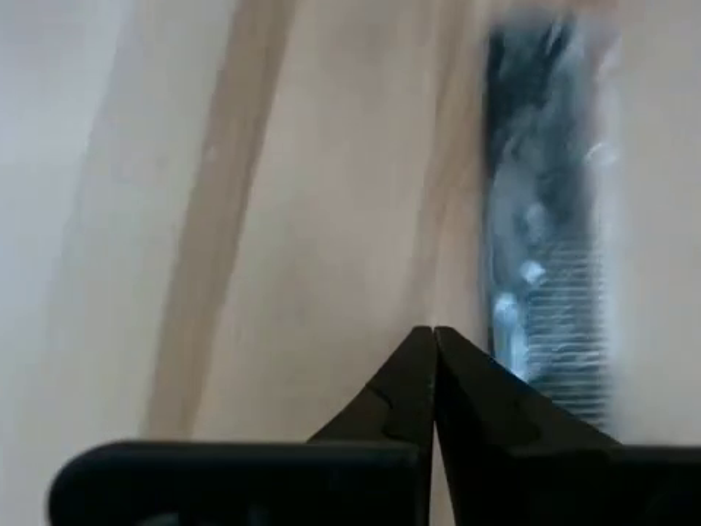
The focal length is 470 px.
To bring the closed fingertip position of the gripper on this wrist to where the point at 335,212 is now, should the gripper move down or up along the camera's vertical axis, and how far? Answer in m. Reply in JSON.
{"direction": "up", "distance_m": 0.032}

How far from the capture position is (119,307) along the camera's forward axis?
0.411ft

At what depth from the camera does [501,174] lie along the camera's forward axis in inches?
5.03

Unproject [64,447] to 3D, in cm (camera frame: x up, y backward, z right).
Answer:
(-4.5, -12.1, -6.9)

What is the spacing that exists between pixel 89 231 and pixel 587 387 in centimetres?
13.6

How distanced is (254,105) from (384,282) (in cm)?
6.0

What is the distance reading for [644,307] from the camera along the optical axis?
0.121 meters

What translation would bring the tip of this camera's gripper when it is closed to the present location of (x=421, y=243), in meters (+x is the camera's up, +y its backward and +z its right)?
(0.024, -0.018, -0.001)

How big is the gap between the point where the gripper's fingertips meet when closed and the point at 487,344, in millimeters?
21

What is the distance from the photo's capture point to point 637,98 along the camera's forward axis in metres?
0.130

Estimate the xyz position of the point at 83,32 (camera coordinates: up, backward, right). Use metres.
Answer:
(0.063, -0.137, -0.073)

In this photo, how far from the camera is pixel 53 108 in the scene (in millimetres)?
134

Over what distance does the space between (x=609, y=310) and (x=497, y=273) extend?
0.032 m

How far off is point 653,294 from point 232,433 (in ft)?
0.380

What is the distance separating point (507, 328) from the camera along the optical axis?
0.122m

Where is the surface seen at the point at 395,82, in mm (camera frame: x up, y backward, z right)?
(50, -132, 13)

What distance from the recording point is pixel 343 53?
13.4 centimetres

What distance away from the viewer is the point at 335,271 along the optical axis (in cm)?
12.5

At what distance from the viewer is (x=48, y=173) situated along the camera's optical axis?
13.1cm

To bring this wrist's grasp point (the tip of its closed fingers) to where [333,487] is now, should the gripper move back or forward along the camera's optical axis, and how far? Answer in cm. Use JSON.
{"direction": "back", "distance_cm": 7.2}

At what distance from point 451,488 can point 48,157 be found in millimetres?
129

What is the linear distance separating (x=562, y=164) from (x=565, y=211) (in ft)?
0.044
